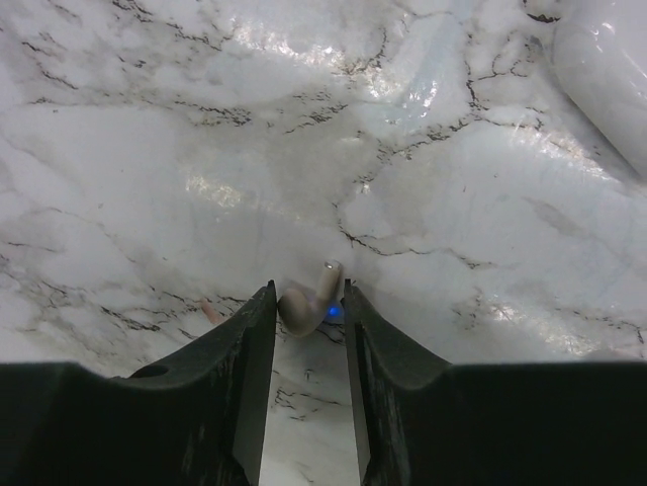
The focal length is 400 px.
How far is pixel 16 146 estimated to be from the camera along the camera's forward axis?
172 mm

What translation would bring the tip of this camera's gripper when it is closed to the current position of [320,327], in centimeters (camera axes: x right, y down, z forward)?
(0.4, 1.3, 0.9)

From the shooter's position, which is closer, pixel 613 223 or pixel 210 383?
pixel 210 383

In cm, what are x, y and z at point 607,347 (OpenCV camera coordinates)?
(9.7, 3.5, 13.6)

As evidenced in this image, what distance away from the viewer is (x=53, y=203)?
17.5 cm

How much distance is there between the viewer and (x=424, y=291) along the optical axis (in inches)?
5.74

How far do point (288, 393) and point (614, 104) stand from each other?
0.15m

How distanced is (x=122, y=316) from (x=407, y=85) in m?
0.15

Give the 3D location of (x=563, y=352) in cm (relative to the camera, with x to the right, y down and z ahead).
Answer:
(8.4, 3.8, 13.9)

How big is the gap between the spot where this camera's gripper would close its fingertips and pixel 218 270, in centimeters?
4.2

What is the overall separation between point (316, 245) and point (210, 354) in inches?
2.88

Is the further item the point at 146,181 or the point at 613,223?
the point at 146,181

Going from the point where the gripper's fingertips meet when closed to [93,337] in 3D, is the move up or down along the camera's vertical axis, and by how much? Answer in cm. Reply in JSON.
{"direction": "down", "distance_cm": 2.4}

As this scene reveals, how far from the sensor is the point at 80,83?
0.520ft

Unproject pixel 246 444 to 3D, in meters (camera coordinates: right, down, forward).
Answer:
(-0.019, 0.046, 0.091)

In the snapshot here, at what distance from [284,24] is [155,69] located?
5.3 centimetres

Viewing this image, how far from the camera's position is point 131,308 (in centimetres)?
17.8

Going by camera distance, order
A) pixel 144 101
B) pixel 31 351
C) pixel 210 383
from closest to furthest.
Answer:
pixel 210 383
pixel 144 101
pixel 31 351

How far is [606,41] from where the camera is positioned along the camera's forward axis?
0.10 m

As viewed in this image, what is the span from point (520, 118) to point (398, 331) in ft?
0.26

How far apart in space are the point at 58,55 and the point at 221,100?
0.07 m

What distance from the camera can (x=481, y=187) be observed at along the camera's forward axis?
133 millimetres

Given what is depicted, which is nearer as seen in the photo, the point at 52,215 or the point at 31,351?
the point at 52,215

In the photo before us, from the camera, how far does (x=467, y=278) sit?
0.14m

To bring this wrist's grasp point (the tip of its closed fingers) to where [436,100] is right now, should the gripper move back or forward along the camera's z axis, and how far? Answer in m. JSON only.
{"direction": "back", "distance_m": 0.019}

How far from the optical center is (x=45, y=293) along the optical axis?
0.615ft

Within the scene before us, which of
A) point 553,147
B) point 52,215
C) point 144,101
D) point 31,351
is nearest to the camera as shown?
point 553,147
